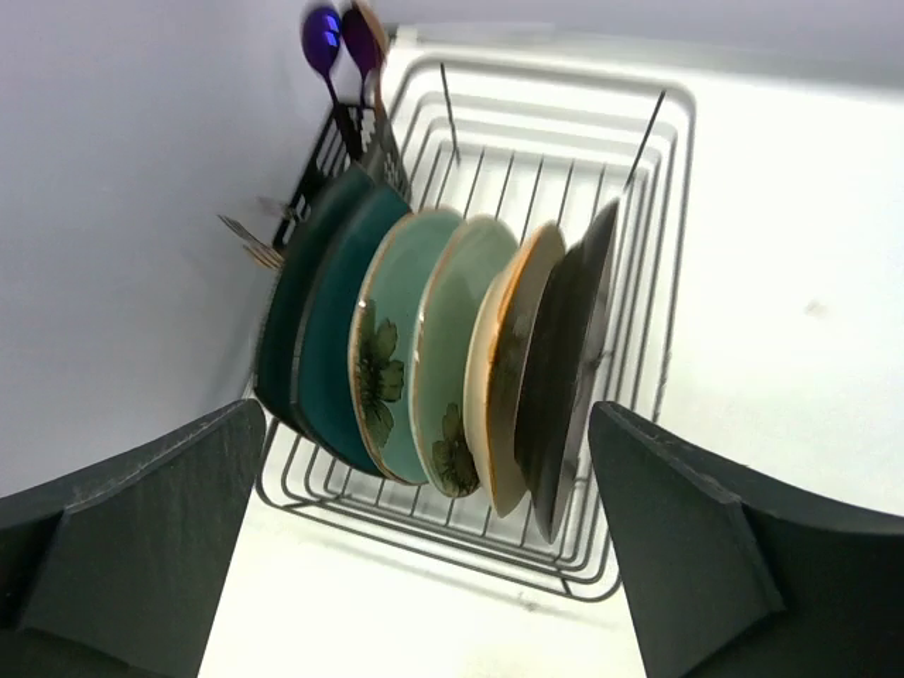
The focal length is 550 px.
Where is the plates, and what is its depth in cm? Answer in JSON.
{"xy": [424, 353], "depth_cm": 30.7}
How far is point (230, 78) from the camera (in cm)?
44.5
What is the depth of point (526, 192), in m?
0.559
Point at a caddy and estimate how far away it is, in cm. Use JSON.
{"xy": [339, 149], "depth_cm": 49.0}
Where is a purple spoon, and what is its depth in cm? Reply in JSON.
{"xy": [322, 36], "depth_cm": 44.0}
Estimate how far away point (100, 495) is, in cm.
8.2
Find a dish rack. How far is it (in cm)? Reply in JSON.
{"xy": [643, 283], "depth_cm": 51.1}
